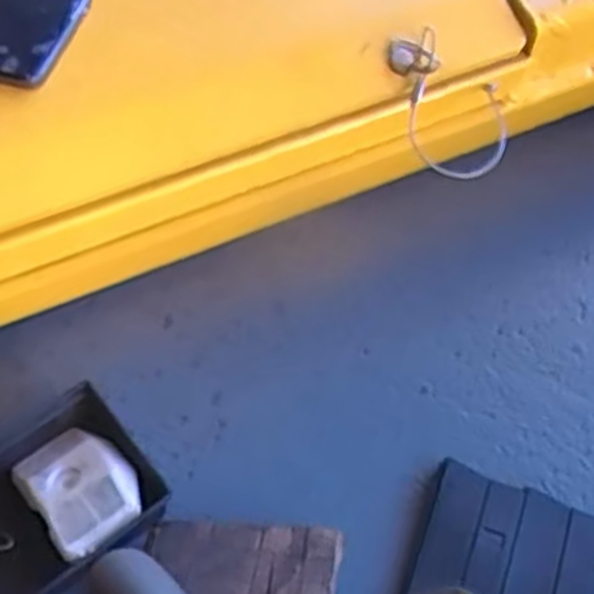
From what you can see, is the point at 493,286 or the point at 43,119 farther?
the point at 493,286

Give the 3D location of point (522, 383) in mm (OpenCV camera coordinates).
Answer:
(154, 59, 597)

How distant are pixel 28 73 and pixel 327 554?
308 mm

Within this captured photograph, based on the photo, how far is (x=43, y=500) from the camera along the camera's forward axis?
20.81 inches

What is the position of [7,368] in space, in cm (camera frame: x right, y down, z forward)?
(-19.1, 4.7, 59.8)

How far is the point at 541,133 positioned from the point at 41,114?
40.0 centimetres

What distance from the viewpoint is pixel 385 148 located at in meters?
0.52

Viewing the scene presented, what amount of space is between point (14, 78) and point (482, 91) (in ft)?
0.86

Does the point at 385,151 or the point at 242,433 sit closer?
the point at 385,151

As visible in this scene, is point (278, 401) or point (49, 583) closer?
point (49, 583)

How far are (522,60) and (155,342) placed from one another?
0.30 m

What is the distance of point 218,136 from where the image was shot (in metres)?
0.48

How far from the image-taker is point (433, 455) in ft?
1.86

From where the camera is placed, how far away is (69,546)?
1.669 feet

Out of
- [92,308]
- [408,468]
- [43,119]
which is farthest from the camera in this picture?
[92,308]

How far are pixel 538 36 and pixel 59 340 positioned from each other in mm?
366

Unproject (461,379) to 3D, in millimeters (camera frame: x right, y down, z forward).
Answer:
(112, 56, 594)

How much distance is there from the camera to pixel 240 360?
60.4 cm

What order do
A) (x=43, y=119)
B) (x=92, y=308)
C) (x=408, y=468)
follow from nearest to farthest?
(x=43, y=119), (x=408, y=468), (x=92, y=308)

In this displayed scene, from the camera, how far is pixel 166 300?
0.63 m

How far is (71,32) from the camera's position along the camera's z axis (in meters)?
0.50

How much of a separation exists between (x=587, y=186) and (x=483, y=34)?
22.7 centimetres

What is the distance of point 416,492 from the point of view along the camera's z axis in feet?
1.84
